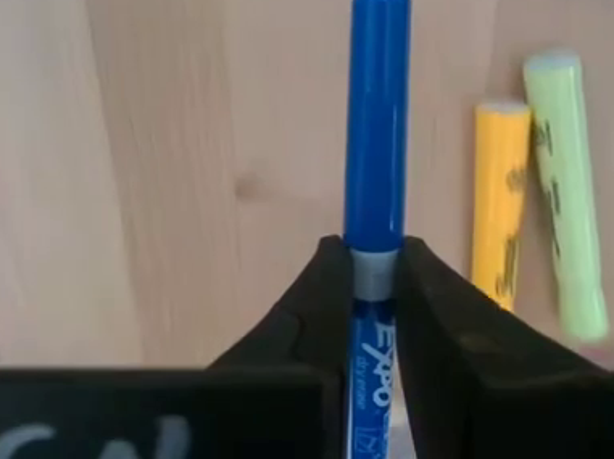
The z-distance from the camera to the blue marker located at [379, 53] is 9.2 cm.
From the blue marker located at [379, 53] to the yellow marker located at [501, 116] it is 10.2 cm.
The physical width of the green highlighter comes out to 1.7 cm.
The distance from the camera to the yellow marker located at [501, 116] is 18.0 cm.
